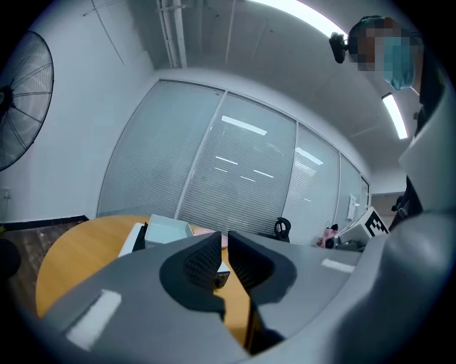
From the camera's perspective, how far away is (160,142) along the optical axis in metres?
1.041

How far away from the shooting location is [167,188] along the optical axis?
997 millimetres

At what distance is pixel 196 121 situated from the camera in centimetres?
112.1

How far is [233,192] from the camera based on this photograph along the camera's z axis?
1065 mm

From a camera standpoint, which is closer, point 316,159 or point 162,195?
point 162,195

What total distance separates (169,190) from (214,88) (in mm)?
1468

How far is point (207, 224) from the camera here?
3.273ft

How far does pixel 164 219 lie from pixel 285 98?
217.6 cm

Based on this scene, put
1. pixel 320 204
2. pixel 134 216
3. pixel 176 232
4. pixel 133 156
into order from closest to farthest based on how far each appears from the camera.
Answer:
pixel 176 232 → pixel 134 216 → pixel 133 156 → pixel 320 204

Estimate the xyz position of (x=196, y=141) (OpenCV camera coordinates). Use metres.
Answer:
(-0.328, -0.433, 1.092)

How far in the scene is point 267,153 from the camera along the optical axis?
1.167 metres

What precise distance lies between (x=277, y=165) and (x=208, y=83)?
58.80 inches

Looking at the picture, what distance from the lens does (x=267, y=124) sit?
48.40 inches

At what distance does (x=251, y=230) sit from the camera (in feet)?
3.396

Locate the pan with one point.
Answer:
(165, 231)

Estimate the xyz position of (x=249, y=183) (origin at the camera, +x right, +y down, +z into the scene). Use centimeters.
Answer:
(22.9, 2.6, 109.6)

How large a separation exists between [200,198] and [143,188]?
0.627m

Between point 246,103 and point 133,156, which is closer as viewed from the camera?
point 133,156
